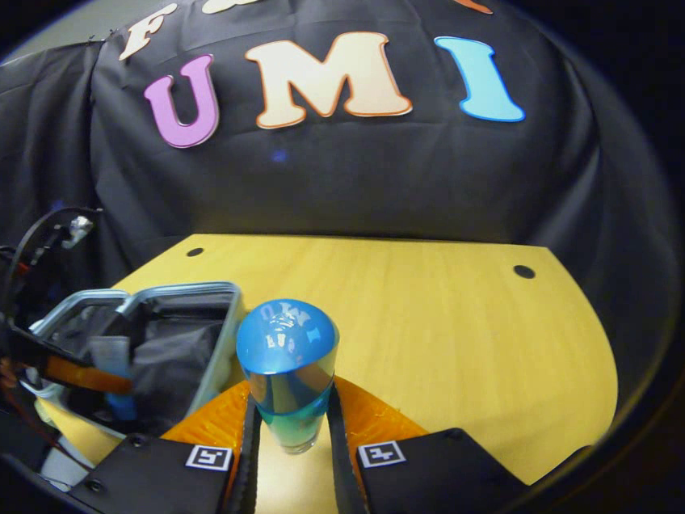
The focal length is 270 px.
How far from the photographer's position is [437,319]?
420 millimetres

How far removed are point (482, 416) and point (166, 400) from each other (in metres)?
0.42

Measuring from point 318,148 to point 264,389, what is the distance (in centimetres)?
67.0

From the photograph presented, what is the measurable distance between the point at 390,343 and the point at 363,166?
485mm

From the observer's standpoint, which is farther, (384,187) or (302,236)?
(302,236)

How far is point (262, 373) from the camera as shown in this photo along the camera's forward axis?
75 millimetres

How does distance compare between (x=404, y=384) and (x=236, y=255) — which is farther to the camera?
(x=236, y=255)

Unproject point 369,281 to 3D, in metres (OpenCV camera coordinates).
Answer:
(0.057, 0.057, 0.539)

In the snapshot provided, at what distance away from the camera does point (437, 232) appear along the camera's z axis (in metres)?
0.69

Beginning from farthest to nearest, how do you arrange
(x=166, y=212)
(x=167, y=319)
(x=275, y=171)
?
1. (x=166, y=212)
2. (x=275, y=171)
3. (x=167, y=319)

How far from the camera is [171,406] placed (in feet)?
0.79

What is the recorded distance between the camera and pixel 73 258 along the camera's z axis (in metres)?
0.71

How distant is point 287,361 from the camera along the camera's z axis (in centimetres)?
7.7

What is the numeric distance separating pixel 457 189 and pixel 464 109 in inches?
9.62

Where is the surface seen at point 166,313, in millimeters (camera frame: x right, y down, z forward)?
(-310, 114, 382)

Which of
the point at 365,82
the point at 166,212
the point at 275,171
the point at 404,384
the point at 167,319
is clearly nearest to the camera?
the point at 404,384

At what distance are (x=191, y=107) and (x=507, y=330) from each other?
104.3 cm

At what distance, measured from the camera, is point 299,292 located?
51.5cm

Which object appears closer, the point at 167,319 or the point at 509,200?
the point at 167,319

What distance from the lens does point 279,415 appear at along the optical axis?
0.09 meters

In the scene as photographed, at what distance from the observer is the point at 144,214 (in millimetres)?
858

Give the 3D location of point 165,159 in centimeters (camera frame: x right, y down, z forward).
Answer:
(-60.3, -40.8, 71.5)

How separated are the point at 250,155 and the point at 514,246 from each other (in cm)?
81.8
